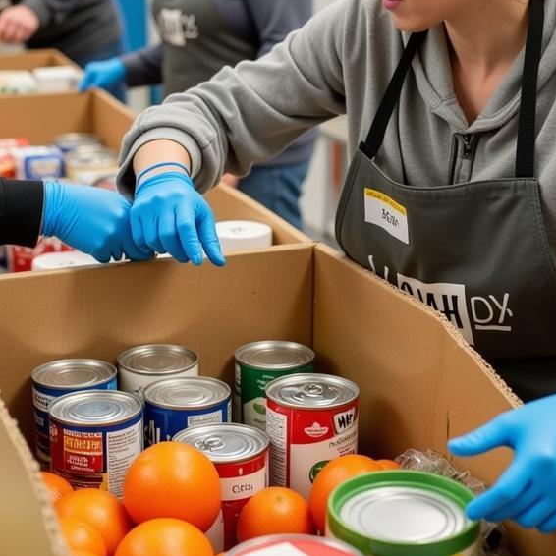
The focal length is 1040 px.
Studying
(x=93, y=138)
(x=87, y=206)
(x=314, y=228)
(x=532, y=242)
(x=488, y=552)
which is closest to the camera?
(x=488, y=552)

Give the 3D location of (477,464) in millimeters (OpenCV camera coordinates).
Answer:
(221, 205, 1157)

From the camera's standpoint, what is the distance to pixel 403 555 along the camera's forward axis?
0.88 m

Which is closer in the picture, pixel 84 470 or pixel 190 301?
pixel 84 470

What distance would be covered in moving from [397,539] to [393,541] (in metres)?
0.02

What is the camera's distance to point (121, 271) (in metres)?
1.50

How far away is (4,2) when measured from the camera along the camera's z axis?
12.9 ft

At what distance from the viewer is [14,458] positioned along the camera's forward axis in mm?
906

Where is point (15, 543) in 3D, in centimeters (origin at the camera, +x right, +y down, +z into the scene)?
(-23, 23, 92)

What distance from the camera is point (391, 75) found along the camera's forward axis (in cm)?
152

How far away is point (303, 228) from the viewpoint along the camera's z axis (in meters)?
5.25

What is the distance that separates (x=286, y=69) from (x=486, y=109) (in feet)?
1.29

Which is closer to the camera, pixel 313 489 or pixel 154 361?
pixel 313 489

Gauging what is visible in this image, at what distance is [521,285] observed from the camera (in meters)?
1.35

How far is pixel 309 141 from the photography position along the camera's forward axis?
124 inches

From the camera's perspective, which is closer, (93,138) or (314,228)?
(93,138)

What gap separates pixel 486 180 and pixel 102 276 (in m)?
0.55

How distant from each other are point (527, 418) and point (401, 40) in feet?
2.36

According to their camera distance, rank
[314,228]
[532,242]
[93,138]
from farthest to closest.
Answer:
[314,228], [93,138], [532,242]

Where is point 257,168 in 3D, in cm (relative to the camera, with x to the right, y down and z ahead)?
(-6, -32, 303)

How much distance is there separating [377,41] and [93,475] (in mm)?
743

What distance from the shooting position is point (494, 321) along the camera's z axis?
4.62 ft

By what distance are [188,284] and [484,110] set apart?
49cm
